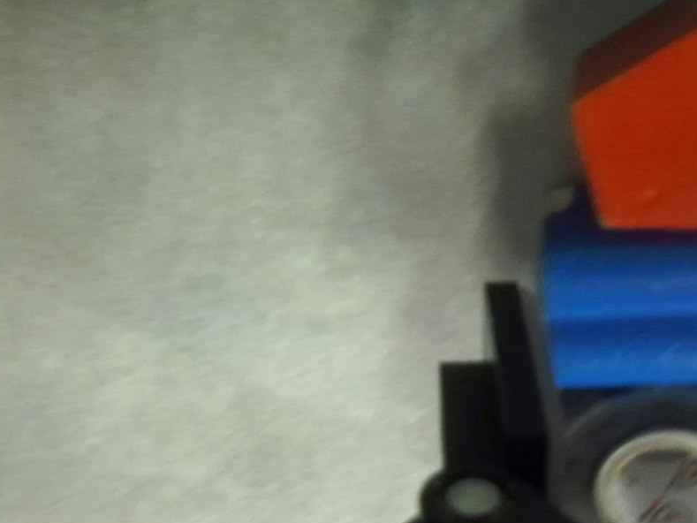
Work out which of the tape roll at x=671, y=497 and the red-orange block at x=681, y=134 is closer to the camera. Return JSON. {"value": "red-orange block"}
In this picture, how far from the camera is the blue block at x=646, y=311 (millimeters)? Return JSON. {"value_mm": 185}
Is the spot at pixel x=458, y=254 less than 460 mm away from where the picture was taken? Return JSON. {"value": true}
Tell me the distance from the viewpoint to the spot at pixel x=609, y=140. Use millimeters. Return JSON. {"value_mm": 167}
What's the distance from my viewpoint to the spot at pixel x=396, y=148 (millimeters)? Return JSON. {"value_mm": 219}
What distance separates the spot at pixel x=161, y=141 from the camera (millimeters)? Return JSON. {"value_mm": 233}
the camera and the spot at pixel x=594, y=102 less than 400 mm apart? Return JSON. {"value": true}
